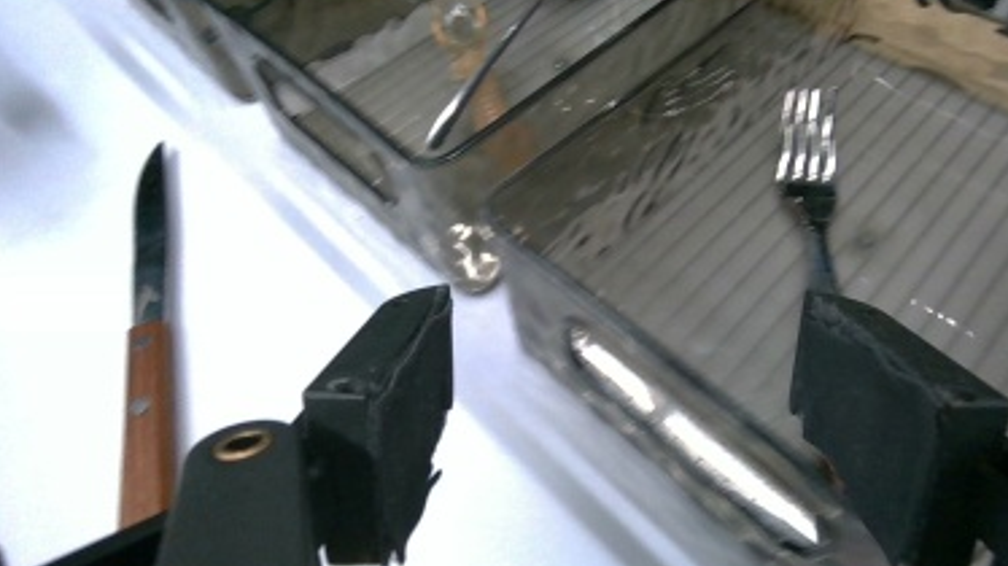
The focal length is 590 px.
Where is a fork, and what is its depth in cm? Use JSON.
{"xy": [807, 168], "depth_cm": 25.6}
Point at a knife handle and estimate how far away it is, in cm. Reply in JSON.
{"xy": [152, 435], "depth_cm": 20.0}
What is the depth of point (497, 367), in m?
0.216
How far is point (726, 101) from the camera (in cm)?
24.5
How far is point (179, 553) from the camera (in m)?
0.051
